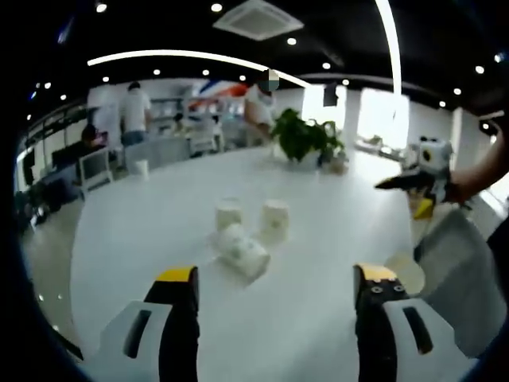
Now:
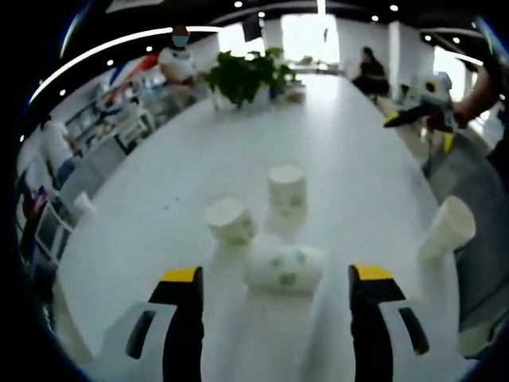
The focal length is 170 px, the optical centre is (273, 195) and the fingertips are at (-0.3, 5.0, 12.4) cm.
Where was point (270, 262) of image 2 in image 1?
[233, 238]
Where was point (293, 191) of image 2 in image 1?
[275, 215]
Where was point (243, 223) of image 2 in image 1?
[235, 218]
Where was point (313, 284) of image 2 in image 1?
[253, 271]
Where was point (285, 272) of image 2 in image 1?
[237, 247]
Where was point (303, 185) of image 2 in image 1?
[285, 216]
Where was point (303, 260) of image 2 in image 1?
[251, 247]
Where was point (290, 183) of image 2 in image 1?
[274, 208]
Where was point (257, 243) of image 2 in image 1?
[233, 227]
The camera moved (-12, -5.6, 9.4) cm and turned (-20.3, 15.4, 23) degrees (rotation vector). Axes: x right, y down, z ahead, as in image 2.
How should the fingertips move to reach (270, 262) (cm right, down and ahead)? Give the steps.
Match in image 1: (233, 238)
Lens distortion: small
Without the rotation = (233, 238) rotated by (20.3, -15.4, -23) degrees = (194, 201)
Disparity in x = 194 - 270 = -76 px
Pixels from centre = 194 - 273 = -79 px
Depth = (focal length * move right - pixels from centre * move ahead) / disparity = (170 * (-12) - (-79) * 9.4) / (-76) = (-2040 - (-742.6)) / (-76) = -1297.4 / (-76) = 17.1 cm
Right of the camera ~ -0.3 cm
Down from the camera ~ 7.1 cm
From the fingertips = (right, down, depth) - fingertips = (-0.3, 7.1, 17.1) - (-0.3, 5.0, 12.4) = (0.0, 2.1, 4.7) cm
Would the fingertips close on that exact spot? no
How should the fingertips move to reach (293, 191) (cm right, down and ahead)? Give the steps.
Match in image 1: (275, 215)
Lens distortion: small
Without the rotation = (275, 215) rotated by (20.3, -15.4, -23) degrees = (224, 162)
Disparity in x = 224 - 293 = -69 px
Pixels from centre = 224 - 273 = -49 px
Depth = (focal length * move right - pixels from centre * move ahead) / disparity = (170 * (-12) - (-49) * 9.4) / (-69) = (-2040 - (-460.6)) / (-69) = -1579.4 / (-69) = 22.9 cm
Right of the camera = (x - centre x) * depth / focal length = (293 - 273) * 22.9 / 170 = 2.7 cm
Down from the camera = (y - centre y) * depth / focal length = (191 - 195) * 22.9 / 170 = -0.5 cm
From the fingertips = (right, down, depth) - fingertips = (2.7, -0.5, 22.9) - (-0.3, 5.0, 12.4) = (3.0, -5.5, 10.5) cm
Would the fingertips close on that exact spot? no
